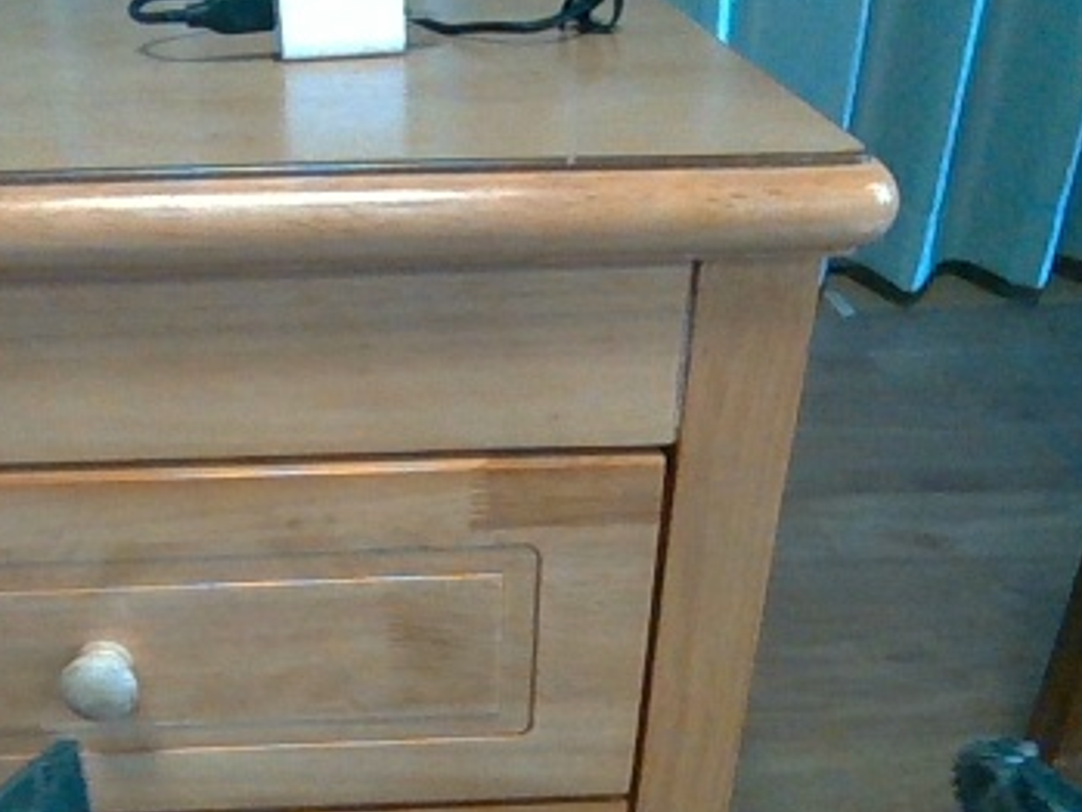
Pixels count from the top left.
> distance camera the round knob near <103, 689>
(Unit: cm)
40 cm, roughly.
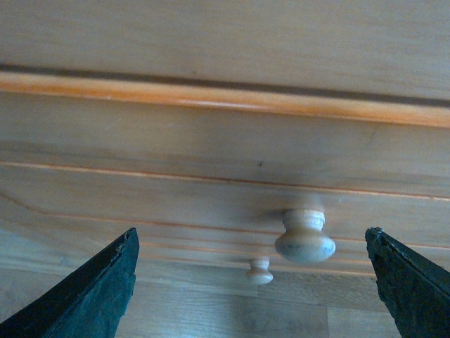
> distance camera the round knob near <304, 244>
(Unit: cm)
11 cm, roughly.
